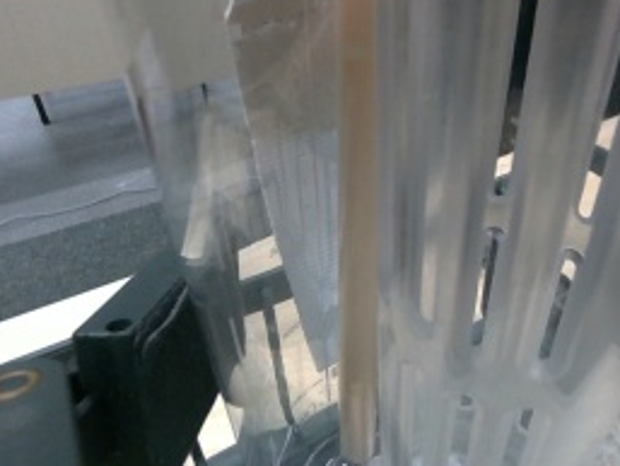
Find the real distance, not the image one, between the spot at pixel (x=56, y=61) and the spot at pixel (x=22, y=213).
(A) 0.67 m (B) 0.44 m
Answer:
(B)
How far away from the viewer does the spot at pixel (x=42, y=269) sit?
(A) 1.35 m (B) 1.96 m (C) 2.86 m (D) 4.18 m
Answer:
(A)
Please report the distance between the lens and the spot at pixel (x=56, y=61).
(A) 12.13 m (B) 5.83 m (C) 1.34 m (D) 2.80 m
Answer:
(C)
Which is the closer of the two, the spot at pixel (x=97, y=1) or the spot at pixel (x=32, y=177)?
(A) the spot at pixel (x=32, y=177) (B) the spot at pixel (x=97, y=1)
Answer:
(B)
